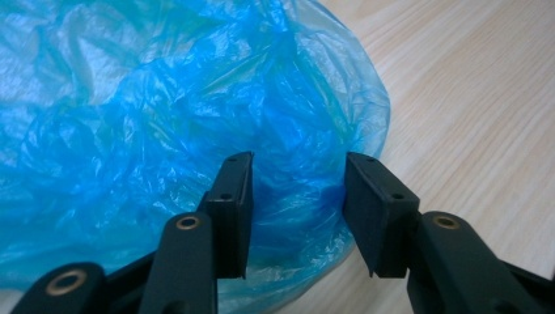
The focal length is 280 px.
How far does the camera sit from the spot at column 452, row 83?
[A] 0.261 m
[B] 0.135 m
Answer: B
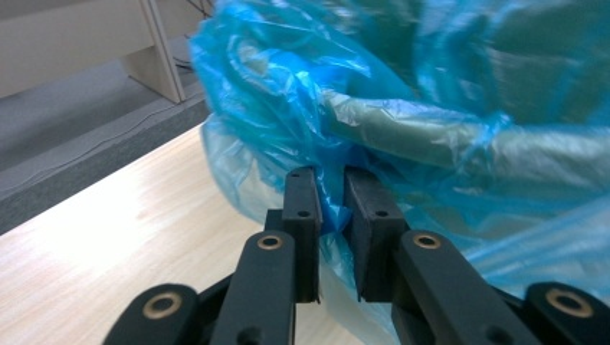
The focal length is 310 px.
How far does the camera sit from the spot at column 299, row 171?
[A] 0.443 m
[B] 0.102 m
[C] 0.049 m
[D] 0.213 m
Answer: B
